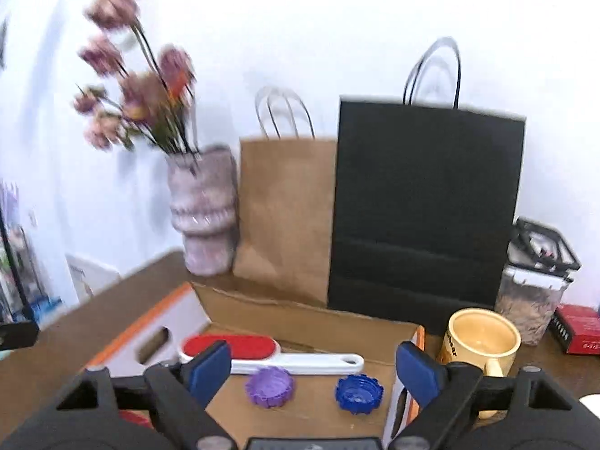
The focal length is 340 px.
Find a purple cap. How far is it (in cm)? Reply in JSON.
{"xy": [269, 386], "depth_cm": 36.1}
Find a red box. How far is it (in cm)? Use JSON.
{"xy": [581, 331], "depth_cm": 39.7}
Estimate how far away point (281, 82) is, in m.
0.534
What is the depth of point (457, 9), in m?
0.367
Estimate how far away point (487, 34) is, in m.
0.367
